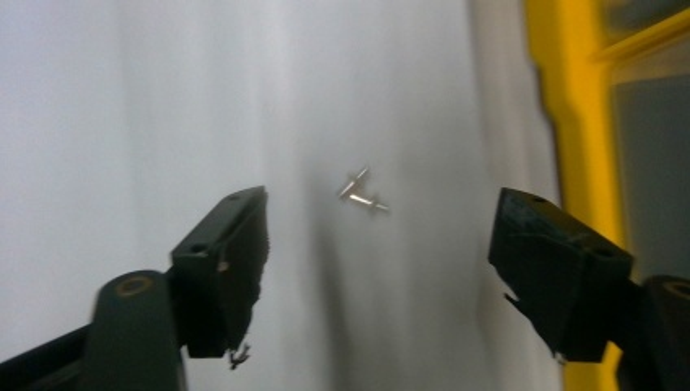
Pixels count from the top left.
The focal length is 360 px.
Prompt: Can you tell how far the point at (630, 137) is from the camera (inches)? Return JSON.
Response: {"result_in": 5.4}

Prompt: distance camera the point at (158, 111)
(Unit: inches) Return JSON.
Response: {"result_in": 6.1}

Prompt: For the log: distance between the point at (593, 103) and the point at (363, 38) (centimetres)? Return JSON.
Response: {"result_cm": 10.1}

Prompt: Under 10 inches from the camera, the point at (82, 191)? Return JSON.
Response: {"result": true}

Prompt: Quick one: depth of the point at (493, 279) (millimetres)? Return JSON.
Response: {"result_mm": 170}

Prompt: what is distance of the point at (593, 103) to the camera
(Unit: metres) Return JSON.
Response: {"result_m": 0.143}

